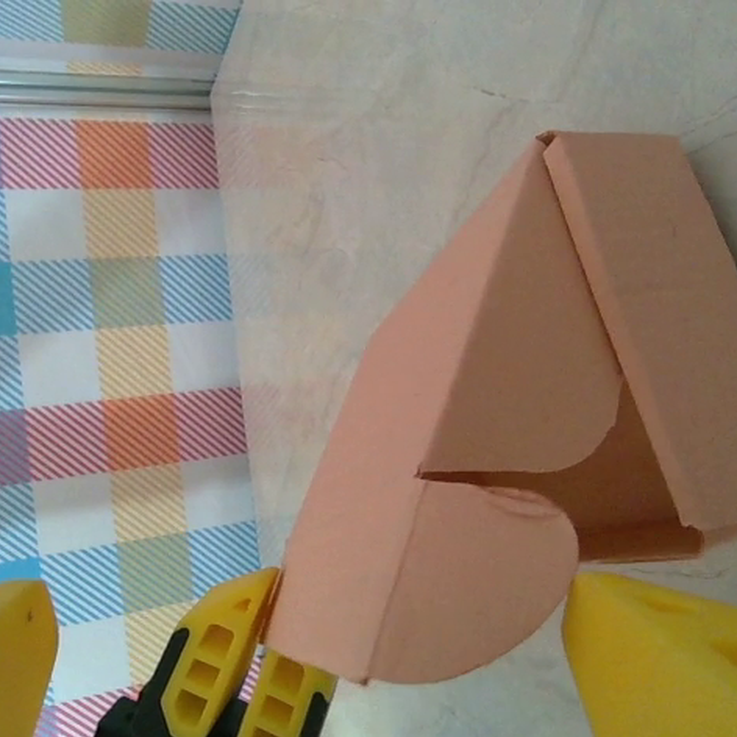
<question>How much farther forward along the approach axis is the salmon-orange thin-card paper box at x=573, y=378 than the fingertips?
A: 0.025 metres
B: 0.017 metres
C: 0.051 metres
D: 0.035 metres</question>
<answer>C</answer>
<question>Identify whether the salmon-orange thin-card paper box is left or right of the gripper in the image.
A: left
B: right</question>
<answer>B</answer>
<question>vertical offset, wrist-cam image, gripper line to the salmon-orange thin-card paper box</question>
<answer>Up by 0.014 metres.</answer>
